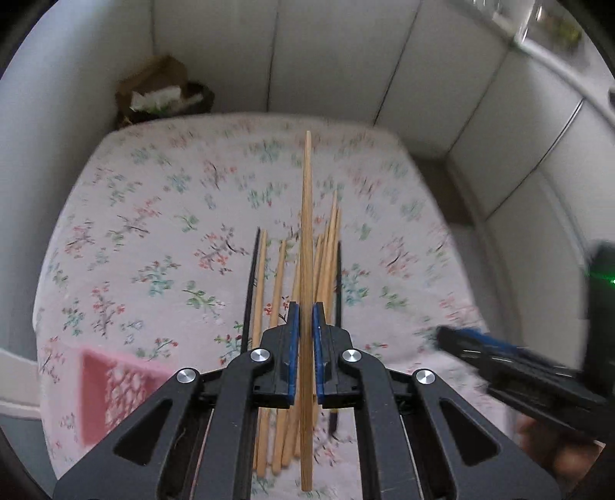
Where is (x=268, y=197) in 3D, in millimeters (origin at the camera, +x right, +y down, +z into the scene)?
(-49, -69, 292)

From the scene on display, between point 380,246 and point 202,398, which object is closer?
point 202,398

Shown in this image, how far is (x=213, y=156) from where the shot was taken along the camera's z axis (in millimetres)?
315

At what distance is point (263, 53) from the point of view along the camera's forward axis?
1.748 ft

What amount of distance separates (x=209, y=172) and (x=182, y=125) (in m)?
0.164

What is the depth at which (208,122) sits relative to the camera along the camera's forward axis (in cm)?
35.7

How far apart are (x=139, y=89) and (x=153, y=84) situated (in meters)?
0.042

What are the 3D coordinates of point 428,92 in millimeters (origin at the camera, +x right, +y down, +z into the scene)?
(447, -593, 649)

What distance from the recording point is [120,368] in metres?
0.158

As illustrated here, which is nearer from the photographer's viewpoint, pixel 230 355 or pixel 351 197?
pixel 230 355

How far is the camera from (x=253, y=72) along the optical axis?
588mm

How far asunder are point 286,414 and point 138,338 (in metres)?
0.160

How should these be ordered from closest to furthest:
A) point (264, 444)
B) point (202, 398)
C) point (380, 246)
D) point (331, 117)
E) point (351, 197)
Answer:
point (202, 398) → point (264, 444) → point (380, 246) → point (351, 197) → point (331, 117)

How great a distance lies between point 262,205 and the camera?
11.18 inches

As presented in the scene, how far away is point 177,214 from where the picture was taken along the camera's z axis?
0.843 ft

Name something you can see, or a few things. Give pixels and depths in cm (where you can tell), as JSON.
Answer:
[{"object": "floral tablecloth", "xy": [153, 230], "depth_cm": 23.9}, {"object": "pink perforated basket", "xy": [112, 384]}, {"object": "black chopstick", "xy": [251, 284], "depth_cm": 23.3}, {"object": "brown cardboard box", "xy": [153, 89], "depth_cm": 41.5}]

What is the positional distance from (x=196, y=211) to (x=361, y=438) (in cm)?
28.0

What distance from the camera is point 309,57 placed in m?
0.558
